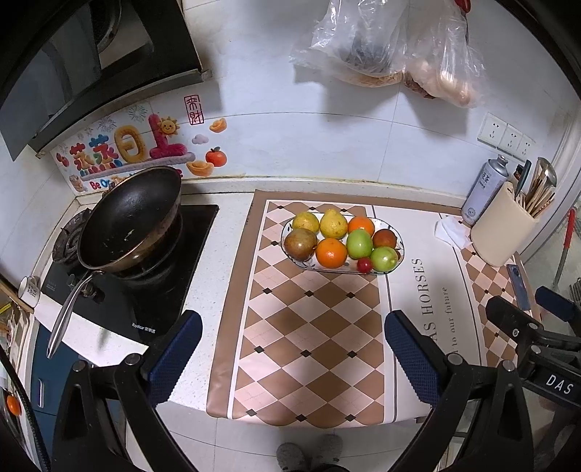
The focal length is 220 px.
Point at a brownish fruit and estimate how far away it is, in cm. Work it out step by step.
Position in the image: (301, 241)
Opposite edges: (293, 258), (306, 229)
Apparent size = √((306 - 293)² + (258 - 229)²) = 32 px
Actual size ≈ 6.0 cm
Depth = focal length · actual size / apparent size = 220 · 6.0 / 32 = 41.2 cm
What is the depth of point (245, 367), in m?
0.343
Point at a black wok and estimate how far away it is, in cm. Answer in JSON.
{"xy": [131, 218], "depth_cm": 47.9}
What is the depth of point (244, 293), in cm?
43.1
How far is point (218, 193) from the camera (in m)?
0.624
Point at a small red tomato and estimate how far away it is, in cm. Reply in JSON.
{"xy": [364, 264], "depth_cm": 40.5}
